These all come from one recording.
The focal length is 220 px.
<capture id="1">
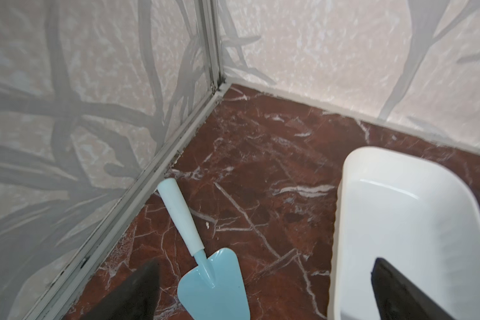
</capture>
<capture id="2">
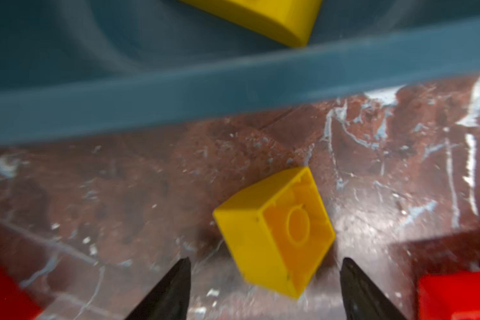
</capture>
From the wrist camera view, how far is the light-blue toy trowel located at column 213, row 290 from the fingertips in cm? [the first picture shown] Roughly 19.6 centimeters
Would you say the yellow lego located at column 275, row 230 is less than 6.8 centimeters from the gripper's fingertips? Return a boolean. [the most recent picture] True
